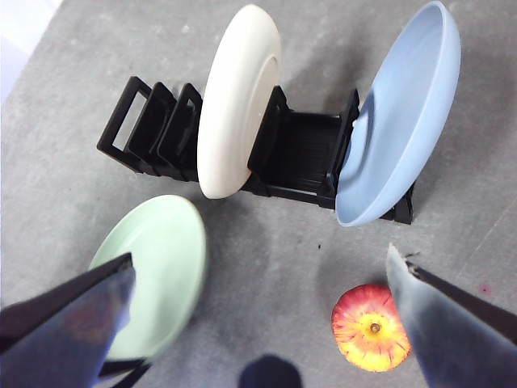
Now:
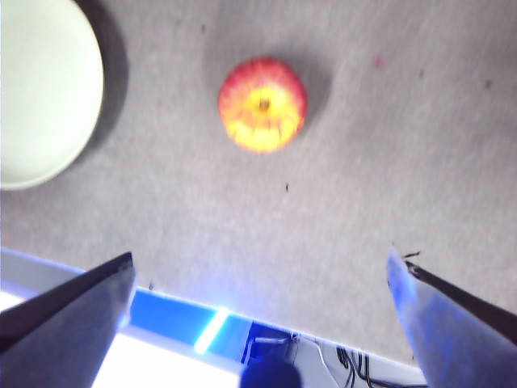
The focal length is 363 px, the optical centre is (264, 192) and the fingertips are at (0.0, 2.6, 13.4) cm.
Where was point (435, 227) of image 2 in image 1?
out of view
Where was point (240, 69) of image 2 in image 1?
[353, 294]
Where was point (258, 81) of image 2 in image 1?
[370, 306]
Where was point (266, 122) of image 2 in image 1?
[376, 346]
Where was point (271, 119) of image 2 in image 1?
[381, 344]
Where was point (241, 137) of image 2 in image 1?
[353, 358]
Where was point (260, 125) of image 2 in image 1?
[371, 349]
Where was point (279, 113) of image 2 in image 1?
[389, 339]
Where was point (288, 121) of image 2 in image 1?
[398, 349]
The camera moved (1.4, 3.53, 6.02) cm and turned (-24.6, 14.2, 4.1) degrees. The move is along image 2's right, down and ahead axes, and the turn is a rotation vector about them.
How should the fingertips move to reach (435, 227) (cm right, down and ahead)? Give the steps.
In image 1: out of view, so can't triangulate
Depth by eye: about 31.5 cm
Right of the camera = (x - centre x) * depth / focal length = (435 - 264) * 31.5 / 363 = 14.8 cm
Down from the camera = (y - centre y) * depth / focal length = (227 - 192) * 31.5 / 363 = 3.0 cm
From the fingertips = (right, down, depth) - fingertips = (14.8, 3.0, 31.5) - (0.0, 2.6, 13.4) = (14.8, 0.4, 18.1) cm
If I closed now, would that point be between the fingertips? no
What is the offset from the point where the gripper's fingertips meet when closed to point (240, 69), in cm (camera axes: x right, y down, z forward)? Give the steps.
In image 1: (353, 294)
Lens distortion: small
Corrected for the turn = (353, 294) rotated by (24.6, -14.2, -4.1) degrees = (260, 131)
Shift in y = 131 - 69 = 62 px
Pixels from centre = 131 - 192 = -61 px
Depth = (focal length * move down - pixels from centre * move ahead) / shift = (363 * 3.53 - (-61) * 6.02) / 62 = (1281.39 - (-367.22)) / 62 = 1648.61 / 62 = 26.6 cm
Right of the camera = (x - centre x) * depth / focal length = (240 - 264) * 26.6 / 363 = -1.8 cm
Down from the camera = (y - centre y) * depth / focal length = (69 - 192) * 26.6 / 363 = -9.0 cm
From the fingertips = (right, down, depth) - fingertips = (-1.8, -9.0, 26.6) - (0.0, 2.6, 13.4) = (-1.8, -11.6, 13.2) cm
If I closed now, would that point be between the fingertips? no
